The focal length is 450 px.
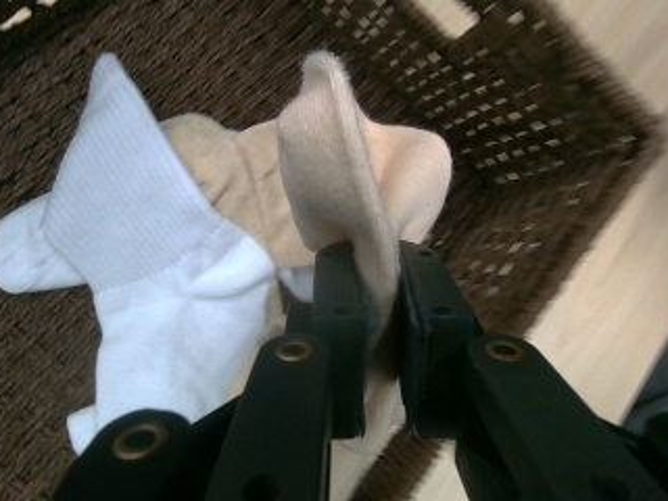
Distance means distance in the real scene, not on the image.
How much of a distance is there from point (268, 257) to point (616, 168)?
16.6cm

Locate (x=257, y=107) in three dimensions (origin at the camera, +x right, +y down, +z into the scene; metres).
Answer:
(-0.044, -0.083, 0.261)

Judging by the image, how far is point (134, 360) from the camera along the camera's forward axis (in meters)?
0.213

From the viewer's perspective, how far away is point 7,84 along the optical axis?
22.4cm

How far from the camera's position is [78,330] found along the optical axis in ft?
0.727

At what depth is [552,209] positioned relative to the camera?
0.211 metres

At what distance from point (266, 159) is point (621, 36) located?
1.036 feet

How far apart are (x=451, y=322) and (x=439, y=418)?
0.70 inches

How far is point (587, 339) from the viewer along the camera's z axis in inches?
12.45

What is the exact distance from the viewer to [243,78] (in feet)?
0.853

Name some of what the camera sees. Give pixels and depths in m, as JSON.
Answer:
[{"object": "white sock", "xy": [142, 259], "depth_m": 0.216}, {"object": "beige sock", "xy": [337, 157], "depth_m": 0.098}]

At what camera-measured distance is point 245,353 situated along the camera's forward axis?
23.1 centimetres

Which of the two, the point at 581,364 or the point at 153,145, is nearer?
the point at 153,145

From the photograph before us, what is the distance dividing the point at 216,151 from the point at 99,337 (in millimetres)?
109

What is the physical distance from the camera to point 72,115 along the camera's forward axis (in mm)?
231

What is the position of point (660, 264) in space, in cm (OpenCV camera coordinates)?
(24.8, 1.0, 34.4)

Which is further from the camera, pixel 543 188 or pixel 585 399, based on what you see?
pixel 585 399

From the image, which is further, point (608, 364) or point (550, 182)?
point (608, 364)
